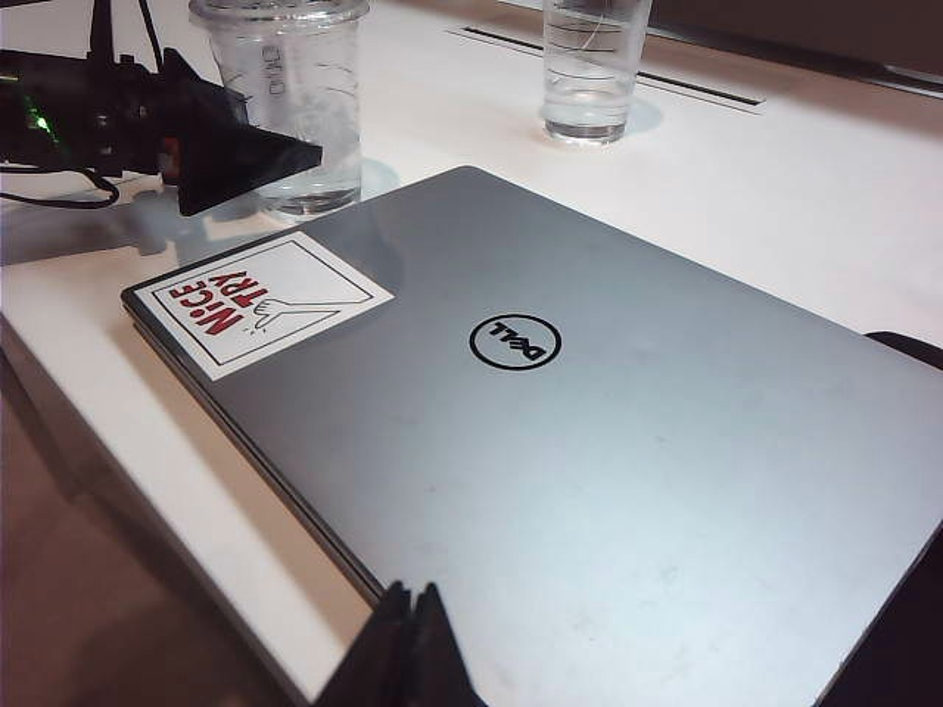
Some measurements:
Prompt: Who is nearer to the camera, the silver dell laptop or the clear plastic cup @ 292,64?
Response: Going with the silver dell laptop.

